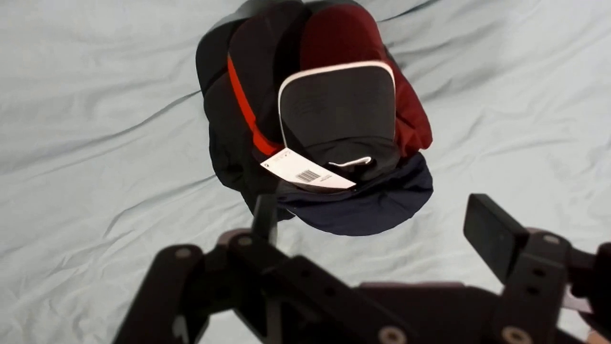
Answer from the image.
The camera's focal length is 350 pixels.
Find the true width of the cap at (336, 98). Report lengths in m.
Around 0.120 m

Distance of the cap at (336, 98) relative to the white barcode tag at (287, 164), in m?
Around 0.087 m

